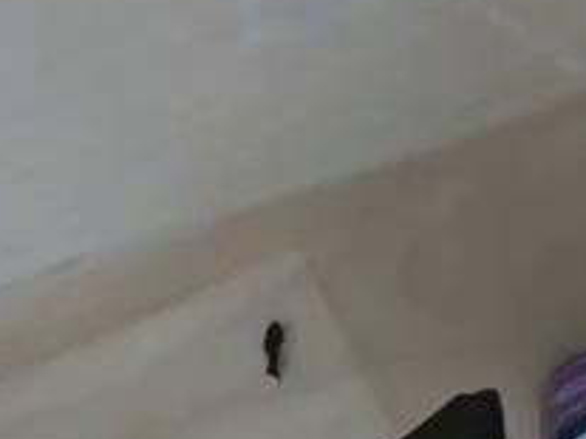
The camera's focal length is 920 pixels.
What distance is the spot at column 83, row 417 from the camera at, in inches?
5.0 inches
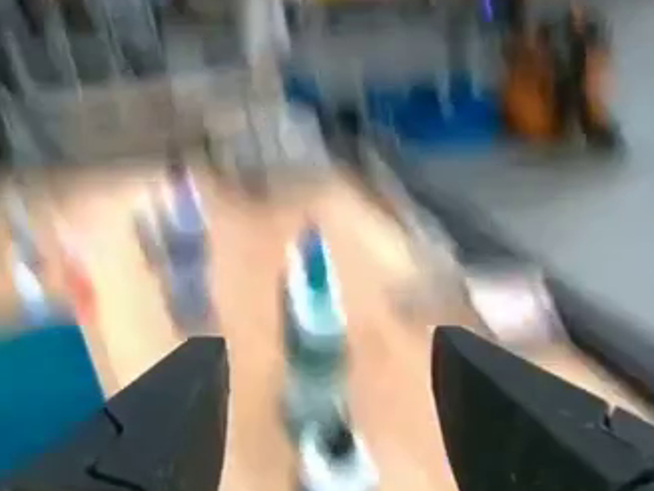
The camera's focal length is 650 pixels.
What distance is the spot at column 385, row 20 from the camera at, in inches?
142.2 inches
